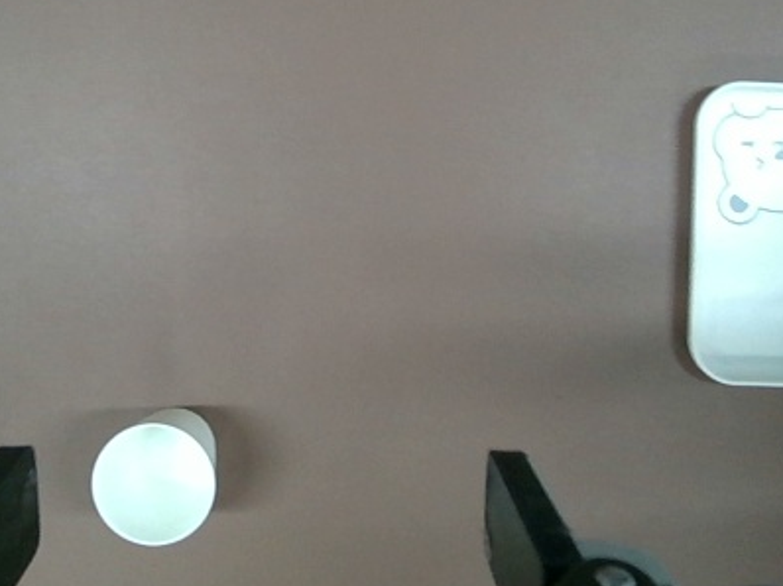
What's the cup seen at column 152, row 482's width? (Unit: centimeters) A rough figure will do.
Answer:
8 cm
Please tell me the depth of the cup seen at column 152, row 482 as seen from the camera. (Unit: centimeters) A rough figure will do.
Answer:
48 cm
